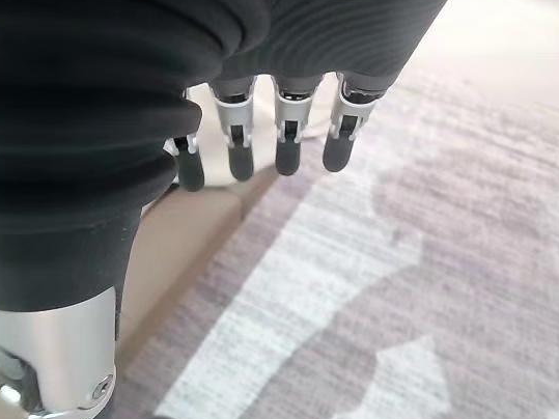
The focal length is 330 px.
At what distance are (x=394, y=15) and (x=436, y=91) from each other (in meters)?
0.837

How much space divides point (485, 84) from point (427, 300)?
23.40 inches

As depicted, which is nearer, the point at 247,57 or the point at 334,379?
the point at 247,57

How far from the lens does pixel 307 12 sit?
78 millimetres

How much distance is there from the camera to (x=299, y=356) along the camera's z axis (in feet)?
1.526

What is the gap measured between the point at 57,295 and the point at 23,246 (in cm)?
1.2

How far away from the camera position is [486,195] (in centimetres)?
64.2

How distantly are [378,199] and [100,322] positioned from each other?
0.604 meters

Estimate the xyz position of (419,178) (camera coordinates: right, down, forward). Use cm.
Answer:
(26.7, -5.7, 65.9)

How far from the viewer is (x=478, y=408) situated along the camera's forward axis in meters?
0.439

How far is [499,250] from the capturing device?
575 mm

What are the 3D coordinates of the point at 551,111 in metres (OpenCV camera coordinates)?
(0.598, -0.214, 0.786)

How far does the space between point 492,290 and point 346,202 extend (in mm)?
265

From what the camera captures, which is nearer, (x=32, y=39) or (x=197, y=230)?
(x=32, y=39)

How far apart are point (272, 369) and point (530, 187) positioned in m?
0.584

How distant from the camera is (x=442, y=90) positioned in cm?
81.8

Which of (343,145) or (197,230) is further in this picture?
(197,230)

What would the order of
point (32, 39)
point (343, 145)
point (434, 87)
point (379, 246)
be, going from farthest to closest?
point (434, 87)
point (379, 246)
point (343, 145)
point (32, 39)

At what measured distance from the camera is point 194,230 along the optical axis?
376mm

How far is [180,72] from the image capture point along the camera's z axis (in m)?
0.061

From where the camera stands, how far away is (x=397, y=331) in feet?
1.615

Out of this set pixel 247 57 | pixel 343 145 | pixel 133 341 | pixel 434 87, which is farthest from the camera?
pixel 434 87

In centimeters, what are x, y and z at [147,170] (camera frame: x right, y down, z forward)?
(-2.5, -0.7, 6.2)
